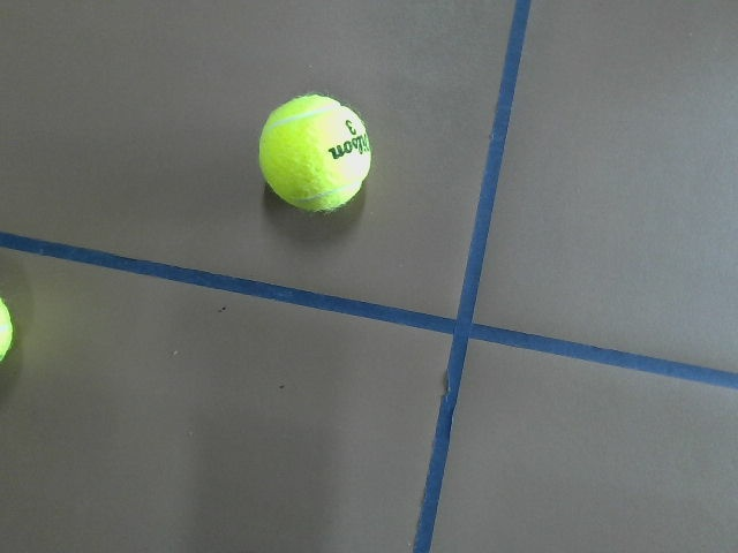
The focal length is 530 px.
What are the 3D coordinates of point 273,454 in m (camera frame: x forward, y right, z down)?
(0.351, -0.063, 0.118)

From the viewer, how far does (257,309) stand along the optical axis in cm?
35.7

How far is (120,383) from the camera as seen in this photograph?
14.00 inches

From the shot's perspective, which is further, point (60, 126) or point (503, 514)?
point (60, 126)

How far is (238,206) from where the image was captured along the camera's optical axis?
14.26 inches

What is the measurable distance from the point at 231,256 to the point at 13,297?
151 mm

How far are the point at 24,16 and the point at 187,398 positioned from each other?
29.2 centimetres

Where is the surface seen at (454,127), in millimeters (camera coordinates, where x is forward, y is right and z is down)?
(362, 57, -100)

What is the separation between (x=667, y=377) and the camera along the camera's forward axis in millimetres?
350

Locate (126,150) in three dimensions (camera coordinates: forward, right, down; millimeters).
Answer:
(366, -168, -86)

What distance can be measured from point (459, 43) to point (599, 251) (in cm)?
17.1

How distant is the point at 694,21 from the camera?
36.5 cm

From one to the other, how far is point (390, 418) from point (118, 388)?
18.2 centimetres

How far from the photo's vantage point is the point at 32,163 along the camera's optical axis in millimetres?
367

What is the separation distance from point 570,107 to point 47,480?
0.430 m

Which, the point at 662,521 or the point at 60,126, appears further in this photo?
the point at 60,126

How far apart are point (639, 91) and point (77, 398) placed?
431 millimetres

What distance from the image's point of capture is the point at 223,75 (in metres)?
0.369

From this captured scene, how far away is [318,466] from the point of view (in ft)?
1.147

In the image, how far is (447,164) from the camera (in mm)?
361
